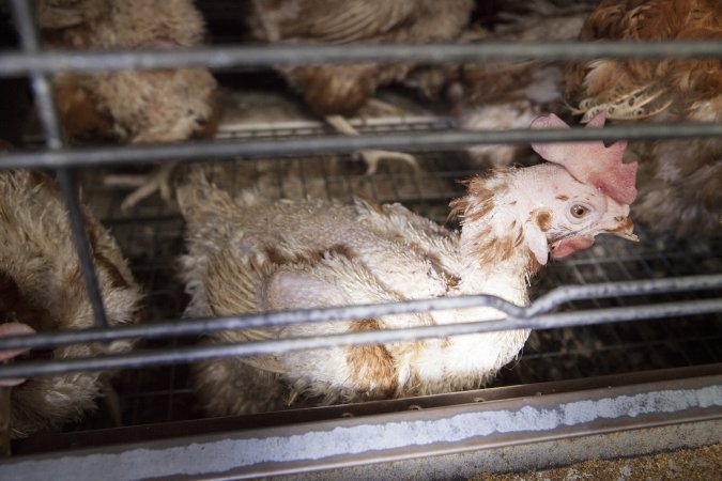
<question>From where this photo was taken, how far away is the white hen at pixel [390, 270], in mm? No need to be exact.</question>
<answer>549 millimetres</answer>
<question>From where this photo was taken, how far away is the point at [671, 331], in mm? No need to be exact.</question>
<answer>714 millimetres</answer>
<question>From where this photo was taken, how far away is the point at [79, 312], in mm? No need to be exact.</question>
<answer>542 millimetres</answer>
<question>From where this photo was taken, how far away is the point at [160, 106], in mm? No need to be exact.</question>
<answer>795 millimetres</answer>
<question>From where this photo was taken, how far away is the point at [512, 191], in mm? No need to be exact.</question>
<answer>540 millimetres</answer>
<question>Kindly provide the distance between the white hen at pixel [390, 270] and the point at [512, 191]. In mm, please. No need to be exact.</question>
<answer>95 millimetres</answer>
